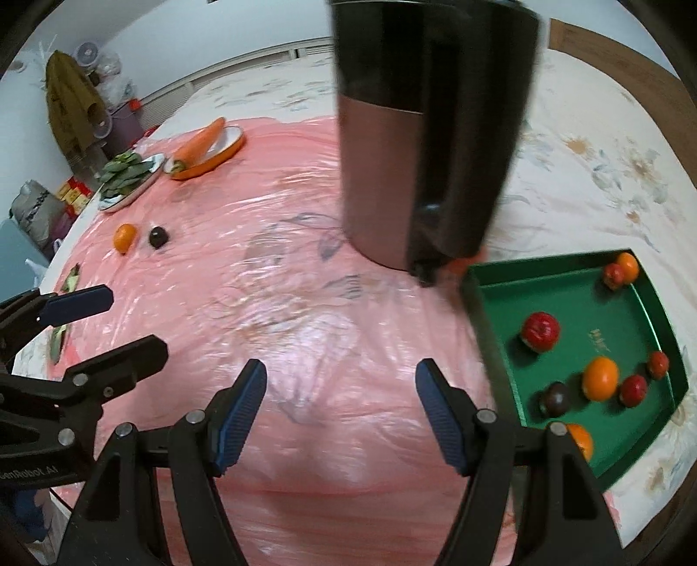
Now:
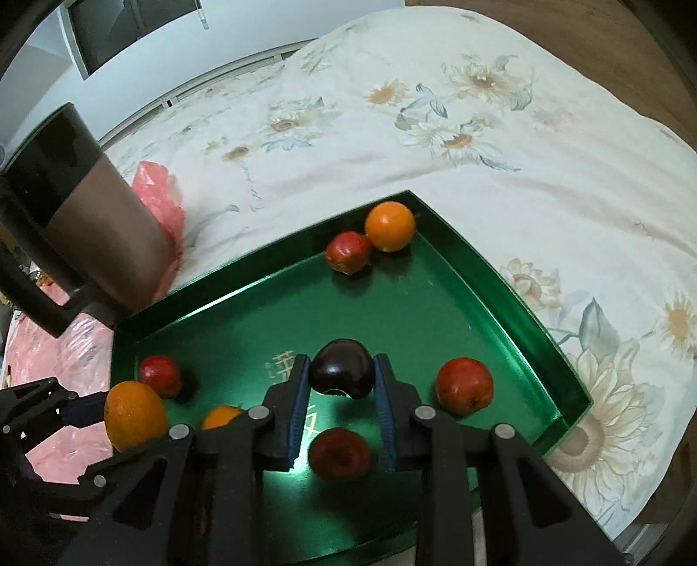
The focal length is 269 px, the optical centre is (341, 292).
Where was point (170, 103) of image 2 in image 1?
[299, 53]
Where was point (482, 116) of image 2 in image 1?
[638, 198]
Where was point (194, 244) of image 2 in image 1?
[497, 214]
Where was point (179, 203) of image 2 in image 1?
hidden
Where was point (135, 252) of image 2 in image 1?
hidden
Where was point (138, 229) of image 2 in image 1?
hidden
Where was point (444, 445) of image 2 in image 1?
on the gripper
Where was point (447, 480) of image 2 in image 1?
on the gripper
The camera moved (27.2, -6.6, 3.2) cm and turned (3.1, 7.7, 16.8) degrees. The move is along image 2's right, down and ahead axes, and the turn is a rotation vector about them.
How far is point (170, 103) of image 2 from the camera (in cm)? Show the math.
Match in image 1: (299, 53)
Lens distortion: too large to triangulate
Depth ≈ 120.8 cm
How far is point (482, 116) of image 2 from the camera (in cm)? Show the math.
Match in image 1: (638, 198)
Lens distortion: too large to triangulate
Depth ≈ 30.3 cm
